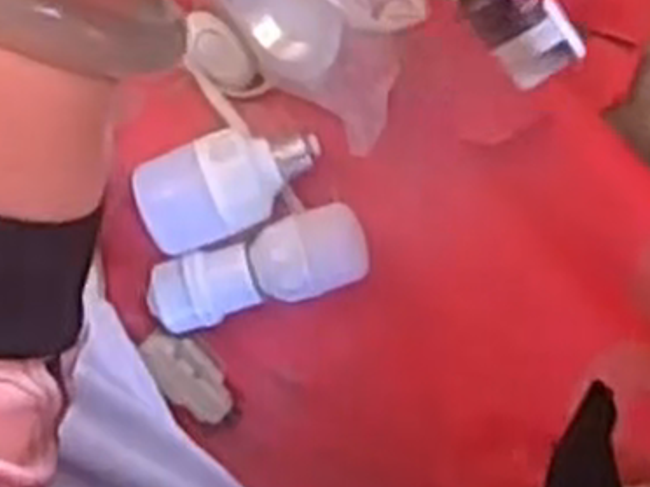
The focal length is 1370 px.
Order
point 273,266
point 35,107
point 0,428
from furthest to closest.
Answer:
point 273,266, point 0,428, point 35,107

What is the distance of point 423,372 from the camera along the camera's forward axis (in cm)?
83.1

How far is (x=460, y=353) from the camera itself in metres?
0.829

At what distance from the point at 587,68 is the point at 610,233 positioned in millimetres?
99

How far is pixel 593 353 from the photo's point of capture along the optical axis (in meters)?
0.820

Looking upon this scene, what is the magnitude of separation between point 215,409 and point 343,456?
83mm

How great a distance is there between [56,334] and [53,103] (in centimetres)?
6.9

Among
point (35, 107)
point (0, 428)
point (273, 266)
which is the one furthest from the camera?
point (273, 266)

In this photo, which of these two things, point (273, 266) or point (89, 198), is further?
point (273, 266)

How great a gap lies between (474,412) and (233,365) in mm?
149

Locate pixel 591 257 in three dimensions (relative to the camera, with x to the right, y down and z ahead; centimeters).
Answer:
(16.0, 0.8, 81.5)

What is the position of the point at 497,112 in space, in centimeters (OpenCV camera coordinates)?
(10.2, -7.8, 80.7)

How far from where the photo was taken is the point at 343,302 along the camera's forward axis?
2.722 ft

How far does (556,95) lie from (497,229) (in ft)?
0.288

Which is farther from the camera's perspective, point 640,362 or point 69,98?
point 640,362

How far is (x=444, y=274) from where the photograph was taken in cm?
82.2

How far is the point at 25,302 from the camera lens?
32.1 centimetres

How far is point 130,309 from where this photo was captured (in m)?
0.812

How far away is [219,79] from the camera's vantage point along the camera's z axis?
81.4 centimetres

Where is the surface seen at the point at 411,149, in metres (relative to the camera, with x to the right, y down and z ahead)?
(0.051, -0.056, 0.809)

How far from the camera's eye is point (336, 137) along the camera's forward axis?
81.3 cm

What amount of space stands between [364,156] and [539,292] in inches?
5.25

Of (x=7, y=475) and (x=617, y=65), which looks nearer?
(x=7, y=475)
